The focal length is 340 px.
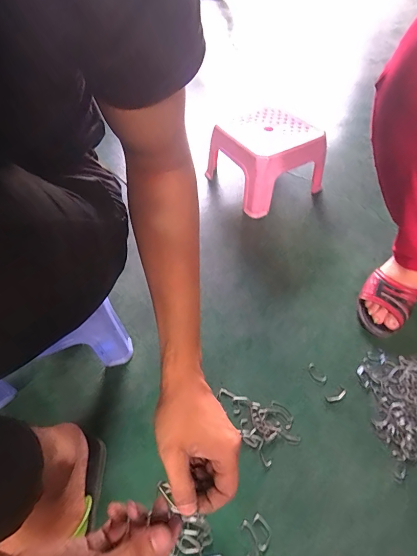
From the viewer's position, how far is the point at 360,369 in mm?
579

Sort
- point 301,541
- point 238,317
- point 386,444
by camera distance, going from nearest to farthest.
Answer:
point 301,541
point 386,444
point 238,317

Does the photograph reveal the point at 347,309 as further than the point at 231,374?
Yes

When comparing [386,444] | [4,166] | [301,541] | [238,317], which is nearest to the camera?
[4,166]

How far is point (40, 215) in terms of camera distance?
1.091 feet

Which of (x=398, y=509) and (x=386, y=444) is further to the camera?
(x=386, y=444)

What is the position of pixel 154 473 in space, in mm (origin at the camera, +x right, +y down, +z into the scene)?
(-78, 282, 487)

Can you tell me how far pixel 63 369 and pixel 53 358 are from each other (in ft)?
0.087

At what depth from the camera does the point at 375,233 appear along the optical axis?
2.486ft

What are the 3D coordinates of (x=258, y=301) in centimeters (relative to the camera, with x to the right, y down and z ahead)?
(10.0, 4.7, 67.1)

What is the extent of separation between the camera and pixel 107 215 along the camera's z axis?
0.361m

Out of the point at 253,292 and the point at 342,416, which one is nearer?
the point at 342,416

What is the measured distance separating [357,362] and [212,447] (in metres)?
0.370

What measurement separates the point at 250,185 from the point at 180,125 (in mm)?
454

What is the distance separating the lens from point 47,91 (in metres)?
0.289

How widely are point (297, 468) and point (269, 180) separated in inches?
22.54

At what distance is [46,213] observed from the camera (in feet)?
1.095

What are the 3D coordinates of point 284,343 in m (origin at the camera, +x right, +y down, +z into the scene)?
(0.137, 0.118, 0.614)

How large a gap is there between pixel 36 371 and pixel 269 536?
16.80 inches

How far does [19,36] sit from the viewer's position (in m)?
0.264

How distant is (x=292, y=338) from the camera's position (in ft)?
2.038

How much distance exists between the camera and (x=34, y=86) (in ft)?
0.940

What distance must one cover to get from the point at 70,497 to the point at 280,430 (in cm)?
29.8
